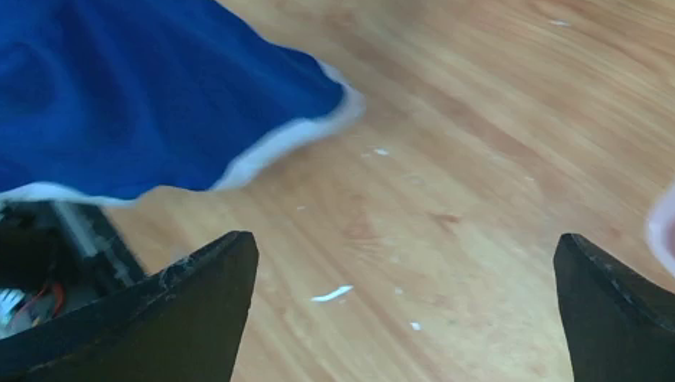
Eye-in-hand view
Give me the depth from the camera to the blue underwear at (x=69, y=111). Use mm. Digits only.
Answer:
348
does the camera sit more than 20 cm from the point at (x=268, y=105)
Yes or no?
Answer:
yes
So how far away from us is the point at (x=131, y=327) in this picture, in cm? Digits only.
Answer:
9.4
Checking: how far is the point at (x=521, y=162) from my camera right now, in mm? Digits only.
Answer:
380
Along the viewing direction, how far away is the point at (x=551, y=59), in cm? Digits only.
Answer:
38.2
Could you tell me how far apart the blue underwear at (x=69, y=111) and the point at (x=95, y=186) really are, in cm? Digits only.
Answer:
8.4
